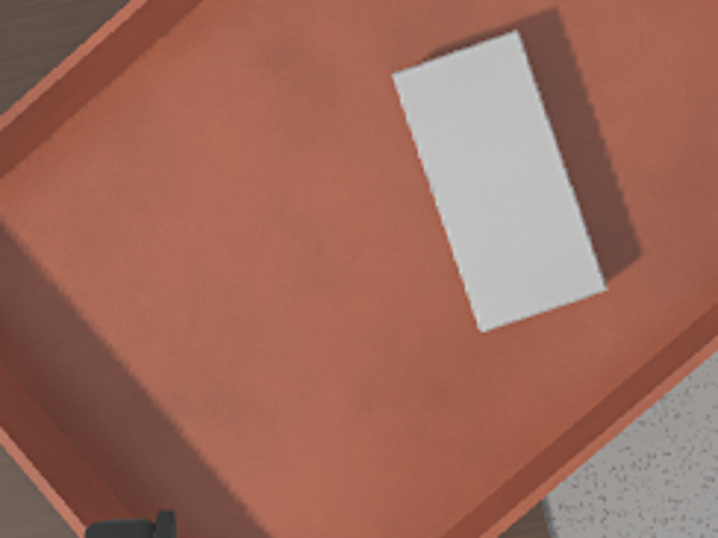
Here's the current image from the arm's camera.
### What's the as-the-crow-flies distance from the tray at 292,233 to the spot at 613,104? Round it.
9 centimeters

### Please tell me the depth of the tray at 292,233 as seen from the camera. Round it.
38 centimeters

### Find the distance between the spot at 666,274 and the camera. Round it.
38 centimeters

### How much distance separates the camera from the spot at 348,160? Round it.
38 centimeters

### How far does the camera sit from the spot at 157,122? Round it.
39 centimeters

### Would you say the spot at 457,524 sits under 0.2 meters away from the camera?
No

